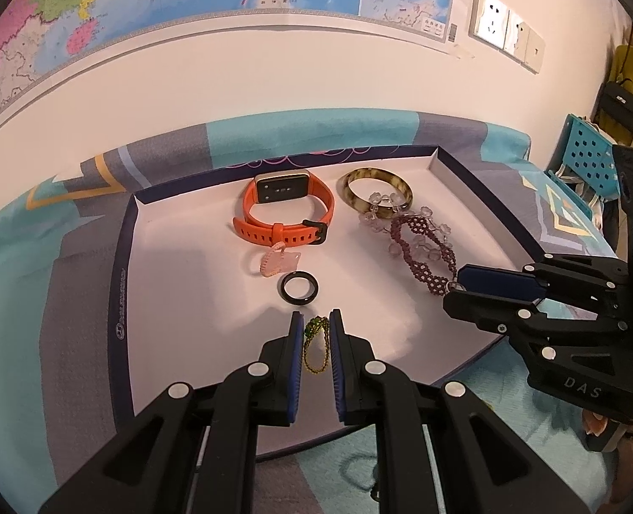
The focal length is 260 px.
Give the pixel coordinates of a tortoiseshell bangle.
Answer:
(377,189)

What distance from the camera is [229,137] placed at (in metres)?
0.219

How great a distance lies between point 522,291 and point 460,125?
303 mm

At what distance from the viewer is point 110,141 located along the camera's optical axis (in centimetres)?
18.0

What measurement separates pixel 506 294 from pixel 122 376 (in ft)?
0.701

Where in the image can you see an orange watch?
[286, 208]

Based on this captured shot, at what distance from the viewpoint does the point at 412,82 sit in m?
0.257

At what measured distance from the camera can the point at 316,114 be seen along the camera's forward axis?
9.58 inches

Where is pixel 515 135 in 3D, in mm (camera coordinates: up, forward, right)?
(240, 365, 398)

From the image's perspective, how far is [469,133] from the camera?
1.057 feet

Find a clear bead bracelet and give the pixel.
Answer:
(426,229)

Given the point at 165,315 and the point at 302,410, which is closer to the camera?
the point at 302,410

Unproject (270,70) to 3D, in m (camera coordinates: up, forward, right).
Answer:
(0.181, 0.202, -0.044)

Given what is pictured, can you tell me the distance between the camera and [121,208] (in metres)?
0.192

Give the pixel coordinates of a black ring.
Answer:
[299,289]

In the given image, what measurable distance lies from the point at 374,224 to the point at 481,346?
4.58 inches

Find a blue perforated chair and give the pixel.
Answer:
(587, 157)

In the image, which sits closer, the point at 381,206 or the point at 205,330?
the point at 205,330

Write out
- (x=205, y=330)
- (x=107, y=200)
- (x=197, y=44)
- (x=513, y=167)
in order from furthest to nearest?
(x=513, y=167)
(x=107, y=200)
(x=197, y=44)
(x=205, y=330)

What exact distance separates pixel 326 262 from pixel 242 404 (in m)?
0.116

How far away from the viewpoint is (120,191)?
20.5 cm

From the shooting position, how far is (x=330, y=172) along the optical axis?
217 millimetres

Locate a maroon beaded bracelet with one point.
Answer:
[417,255]
